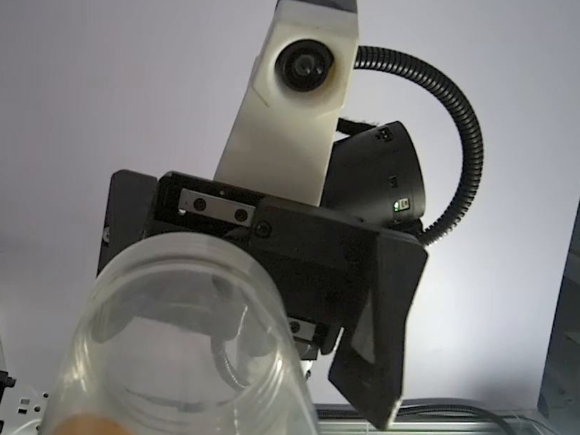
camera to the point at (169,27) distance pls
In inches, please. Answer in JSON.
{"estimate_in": 24.9}
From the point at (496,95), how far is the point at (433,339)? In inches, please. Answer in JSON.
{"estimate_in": 13.9}
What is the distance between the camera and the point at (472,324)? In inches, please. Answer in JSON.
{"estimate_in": 33.6}
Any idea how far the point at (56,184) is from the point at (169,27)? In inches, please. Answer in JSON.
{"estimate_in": 10.3}
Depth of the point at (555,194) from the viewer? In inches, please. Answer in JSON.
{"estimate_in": 32.3}
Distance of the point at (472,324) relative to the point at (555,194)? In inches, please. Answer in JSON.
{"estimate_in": 8.4}
